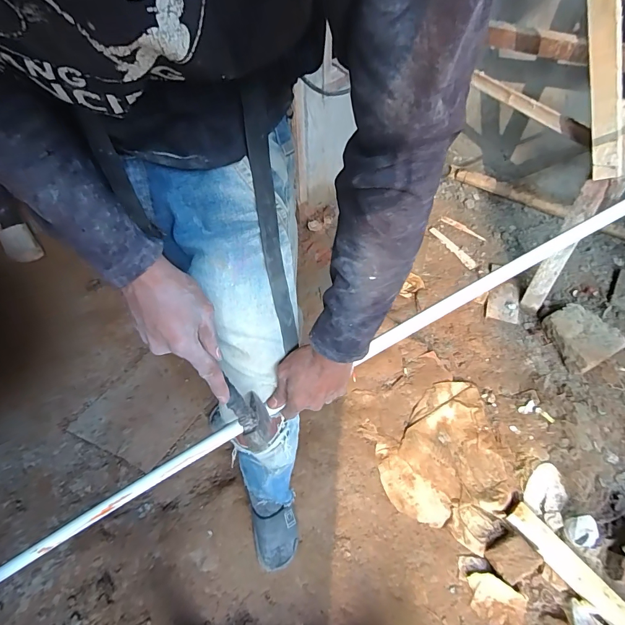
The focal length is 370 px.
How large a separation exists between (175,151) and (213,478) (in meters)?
0.850

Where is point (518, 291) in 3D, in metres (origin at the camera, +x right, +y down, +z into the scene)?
(0.750, -0.078, 1.338)

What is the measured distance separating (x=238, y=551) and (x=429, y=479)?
1.668ft

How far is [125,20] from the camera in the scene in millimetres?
190

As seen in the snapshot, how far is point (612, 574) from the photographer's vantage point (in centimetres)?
90.3

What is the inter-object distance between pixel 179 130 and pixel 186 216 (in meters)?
0.091

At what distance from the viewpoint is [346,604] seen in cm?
83.3

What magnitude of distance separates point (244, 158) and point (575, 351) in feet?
3.869

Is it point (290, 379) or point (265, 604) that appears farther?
point (265, 604)

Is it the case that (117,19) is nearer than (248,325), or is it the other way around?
(117,19)

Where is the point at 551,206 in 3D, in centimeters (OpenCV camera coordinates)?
(105.3, -46.7, 162.1)

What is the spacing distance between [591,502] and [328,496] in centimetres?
74.0

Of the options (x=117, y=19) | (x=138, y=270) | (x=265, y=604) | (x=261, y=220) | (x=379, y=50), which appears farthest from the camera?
(x=265, y=604)

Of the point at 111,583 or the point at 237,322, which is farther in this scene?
the point at 111,583

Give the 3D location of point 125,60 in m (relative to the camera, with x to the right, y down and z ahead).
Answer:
(-0.111, -0.150, 0.219)

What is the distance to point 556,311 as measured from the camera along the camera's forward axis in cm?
121.6

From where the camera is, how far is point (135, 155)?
388 millimetres

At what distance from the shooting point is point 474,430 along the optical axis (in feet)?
3.505

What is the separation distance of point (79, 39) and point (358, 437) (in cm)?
98.0

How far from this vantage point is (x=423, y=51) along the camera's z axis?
0.698 ft

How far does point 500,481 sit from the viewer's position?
1005 millimetres

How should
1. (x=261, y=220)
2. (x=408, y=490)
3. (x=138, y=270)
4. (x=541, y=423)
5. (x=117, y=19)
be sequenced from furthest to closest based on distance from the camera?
(x=541, y=423), (x=408, y=490), (x=261, y=220), (x=138, y=270), (x=117, y=19)

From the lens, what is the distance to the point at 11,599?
2.671 feet
